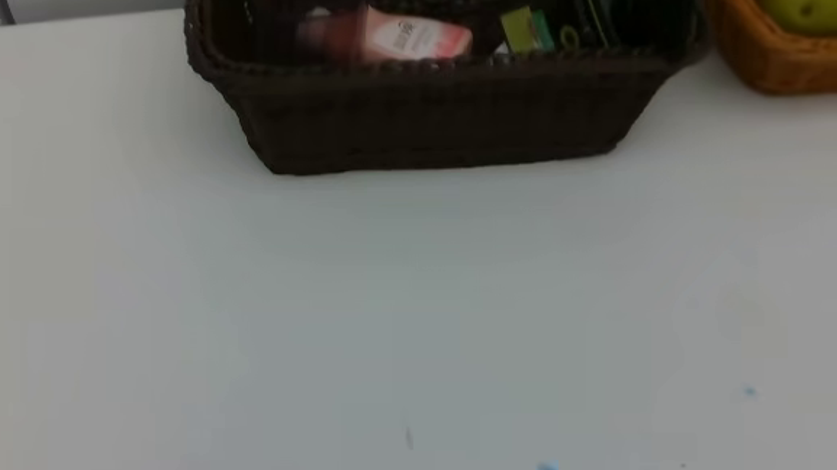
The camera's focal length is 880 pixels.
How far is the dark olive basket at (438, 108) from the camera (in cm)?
47.8
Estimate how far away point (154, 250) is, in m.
0.525
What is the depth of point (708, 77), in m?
0.617
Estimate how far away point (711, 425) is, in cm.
46.7
